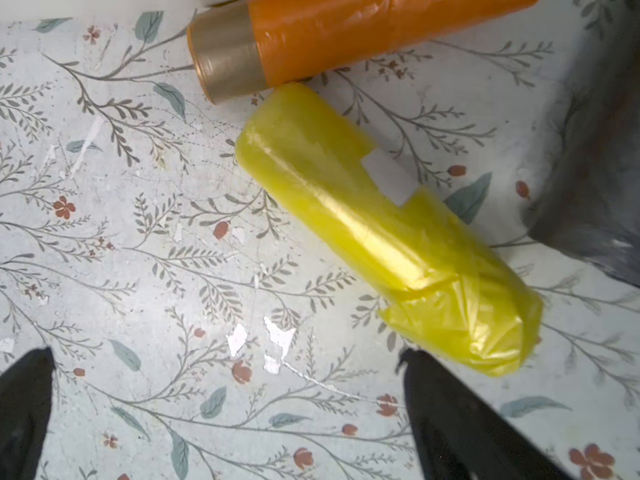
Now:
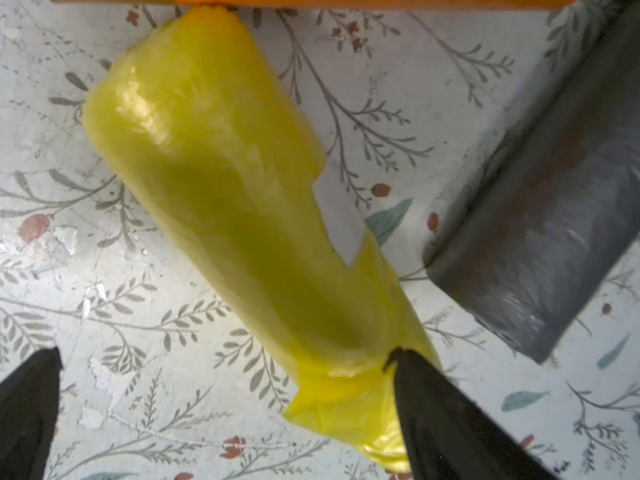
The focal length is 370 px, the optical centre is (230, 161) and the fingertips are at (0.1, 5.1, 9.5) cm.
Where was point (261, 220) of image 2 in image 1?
[333, 186]
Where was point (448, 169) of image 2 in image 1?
[520, 142]
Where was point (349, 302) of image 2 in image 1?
[406, 232]
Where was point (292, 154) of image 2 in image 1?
[345, 143]
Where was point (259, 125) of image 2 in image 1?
[318, 132]
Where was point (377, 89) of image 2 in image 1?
[426, 98]
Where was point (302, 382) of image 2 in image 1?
[391, 298]
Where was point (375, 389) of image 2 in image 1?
[448, 295]
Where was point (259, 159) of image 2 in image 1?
[322, 150]
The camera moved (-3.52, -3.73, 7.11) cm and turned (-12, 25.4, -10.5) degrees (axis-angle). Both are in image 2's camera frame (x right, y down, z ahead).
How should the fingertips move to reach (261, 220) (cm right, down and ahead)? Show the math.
In image 1: (333, 186)
Lens distortion: small
With the camera's turn undone = (333, 186) rotated by (12, -25.4, 10.5) degrees = (167, 111)
Disparity in y = 111 − 220 = -109 px
Pixels from centre = 111 − 161 = -50 px
Depth = (focal length × move down − pixels from centre × move ahead) ÷ disparity = (370 × (-3.73) − (-50) × 7.11) ÷ (-109) = (-1380.1 − (-355.5)) ÷ (-109) = -1024.6 ÷ (-109) = 9.4 cm
Right of the camera = (x − centre x) × depth ÷ focal length = (261 − 230) × 9.4 ÷ 370 = 0.8 cm
Down from the camera = (y − centre y) × depth ÷ focal length = (220 − 161) × 9.4 ÷ 370 = 1.5 cm
Offset = (right, down, depth) − fingertips = (0.8, 1.5, 9.4) − (0.1, 5.1, 9.5) = (0.7, -3.6, -0.1) cm
Would the fingertips close on that exact spot? no
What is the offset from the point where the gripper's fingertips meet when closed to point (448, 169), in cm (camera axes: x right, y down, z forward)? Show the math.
In image 1: (520, 142)
Lens distortion: small
With the camera's turn undone = (520, 142) rotated by (12, -25.4, 10.5) degrees = (322, 104)
Disparity in x = 322 − 448 = -126 px
Pixels from centre = 322 − 230 = 92 px
Depth = (focal length × move right − pixels from centre × move ahead) ÷ disparity = (370 × (-3.52) − 92 × 7.11) ÷ (-126) = (-1302.4 − 654.12) ÷ (-126) = -1956.52 ÷ (-126) = 15.5 cm
Right of the camera = (x − centre x) × depth ÷ focal length = (448 − 230) × 15.5 ÷ 370 = 9.1 cm
Down from the camera = (y − centre y) × depth ÷ focal length = (169 − 161) × 15.5 ÷ 370 = 0.3 cm
Offset = (right, down, depth) − fingertips = (9.1, 0.3, 15.5) − (0.1, 5.1, 9.5) = (9.0, -4.8, 6.0) cm
Would the fingertips close on that exact spot? no
